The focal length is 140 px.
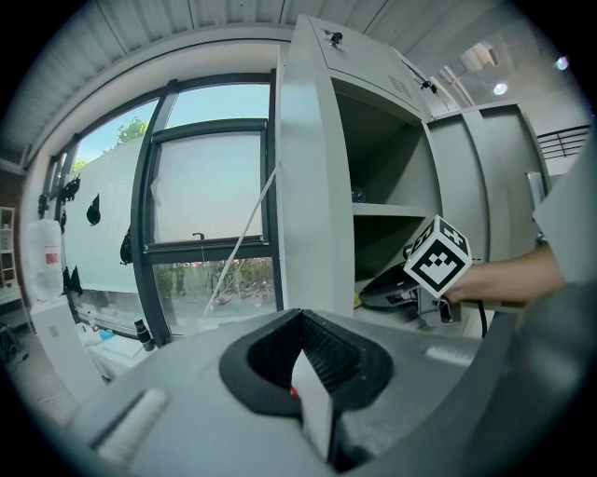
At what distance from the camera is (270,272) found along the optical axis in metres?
0.957

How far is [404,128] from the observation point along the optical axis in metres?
0.254

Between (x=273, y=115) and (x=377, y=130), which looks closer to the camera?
(x=377, y=130)

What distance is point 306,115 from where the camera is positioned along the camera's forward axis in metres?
0.189

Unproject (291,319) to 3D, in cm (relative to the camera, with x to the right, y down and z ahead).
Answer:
(-0.6, 5.6, 9.2)

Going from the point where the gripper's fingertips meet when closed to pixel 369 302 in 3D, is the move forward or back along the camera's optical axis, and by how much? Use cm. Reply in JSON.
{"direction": "forward", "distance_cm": 12.4}

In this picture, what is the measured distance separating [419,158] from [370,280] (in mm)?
382

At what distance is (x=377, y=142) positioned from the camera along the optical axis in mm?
332

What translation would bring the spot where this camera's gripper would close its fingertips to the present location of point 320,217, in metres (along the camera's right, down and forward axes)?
(0.018, -0.083, 0.067)

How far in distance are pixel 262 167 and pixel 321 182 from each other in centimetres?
79.9

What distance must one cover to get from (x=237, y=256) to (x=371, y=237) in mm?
705

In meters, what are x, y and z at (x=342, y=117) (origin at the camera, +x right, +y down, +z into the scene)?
(0.092, -0.268, 0.242)

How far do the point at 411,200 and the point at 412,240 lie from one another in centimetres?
10.5

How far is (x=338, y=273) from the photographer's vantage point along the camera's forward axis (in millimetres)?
151

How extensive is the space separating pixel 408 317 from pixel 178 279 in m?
1.141

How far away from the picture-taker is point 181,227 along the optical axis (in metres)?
0.717

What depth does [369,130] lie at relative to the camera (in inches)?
11.04

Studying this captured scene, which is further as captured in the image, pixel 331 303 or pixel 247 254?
pixel 247 254

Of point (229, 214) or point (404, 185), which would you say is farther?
point (229, 214)

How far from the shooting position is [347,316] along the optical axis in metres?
0.154

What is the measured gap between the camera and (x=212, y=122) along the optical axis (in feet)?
2.264

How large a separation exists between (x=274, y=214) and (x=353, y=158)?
19.72 inches

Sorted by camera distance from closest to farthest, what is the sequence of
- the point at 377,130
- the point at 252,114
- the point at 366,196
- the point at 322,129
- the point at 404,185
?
the point at 322,129 < the point at 377,130 < the point at 404,185 < the point at 366,196 < the point at 252,114

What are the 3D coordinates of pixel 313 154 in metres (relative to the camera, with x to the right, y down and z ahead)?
(0.019, -0.122, 0.180)

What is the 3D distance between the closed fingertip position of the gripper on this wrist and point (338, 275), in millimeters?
55

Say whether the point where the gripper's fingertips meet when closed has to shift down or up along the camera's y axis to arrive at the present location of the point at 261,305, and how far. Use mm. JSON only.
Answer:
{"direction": "down", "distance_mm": 441}

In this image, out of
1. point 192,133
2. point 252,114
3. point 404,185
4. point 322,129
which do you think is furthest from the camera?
point 252,114
